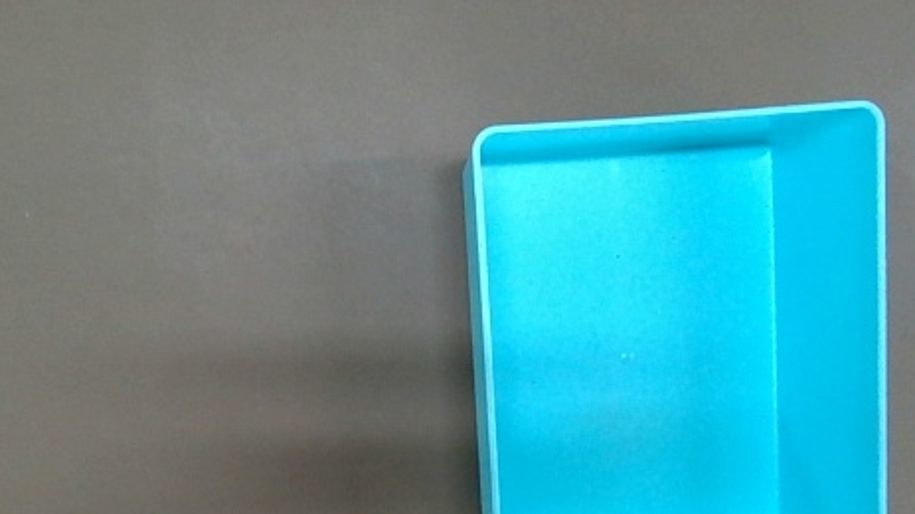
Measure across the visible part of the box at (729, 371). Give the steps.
Actual size ≈ 24.6 cm
Edges: (477, 385), (884, 363)
Apparent size = √((884 − 477)² + (385 − 363)²) = 408 px
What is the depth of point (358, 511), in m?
0.563
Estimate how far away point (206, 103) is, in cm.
53.8
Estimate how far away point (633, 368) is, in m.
0.552
